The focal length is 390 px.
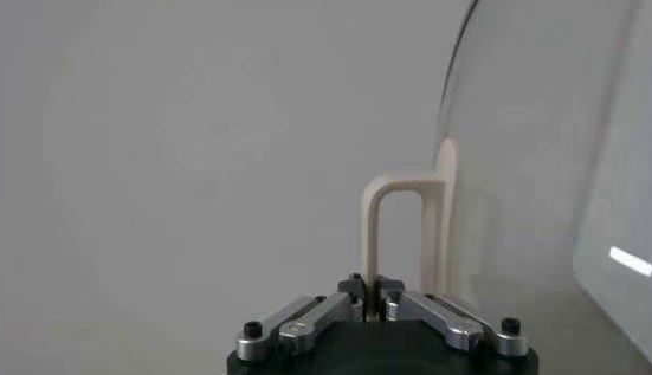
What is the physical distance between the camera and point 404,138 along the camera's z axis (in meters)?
0.519

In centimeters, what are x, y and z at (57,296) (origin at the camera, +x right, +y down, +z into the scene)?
(-45.6, 18.5, 68.2)

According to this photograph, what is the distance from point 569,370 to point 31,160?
0.889 m

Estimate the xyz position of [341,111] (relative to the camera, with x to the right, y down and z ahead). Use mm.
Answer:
(22, -101, 521)

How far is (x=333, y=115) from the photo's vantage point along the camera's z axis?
1.717 ft

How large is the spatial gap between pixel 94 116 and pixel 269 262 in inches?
12.91

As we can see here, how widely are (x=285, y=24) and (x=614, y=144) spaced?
433 millimetres

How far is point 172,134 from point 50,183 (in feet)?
0.747

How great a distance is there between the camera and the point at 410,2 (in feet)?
1.539

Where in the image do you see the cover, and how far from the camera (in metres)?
[583,195], 0.503 metres

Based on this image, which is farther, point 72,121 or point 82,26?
point 72,121

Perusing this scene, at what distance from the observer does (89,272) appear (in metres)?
0.655

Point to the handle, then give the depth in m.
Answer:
(391,221), 0.557 m

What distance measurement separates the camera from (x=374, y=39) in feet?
1.599

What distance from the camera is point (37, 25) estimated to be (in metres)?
0.549

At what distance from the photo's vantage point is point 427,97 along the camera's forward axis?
1.636 ft

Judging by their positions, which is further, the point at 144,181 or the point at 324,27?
the point at 144,181

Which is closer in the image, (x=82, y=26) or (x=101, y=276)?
(x=82, y=26)

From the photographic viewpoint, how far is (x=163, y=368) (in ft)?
2.289
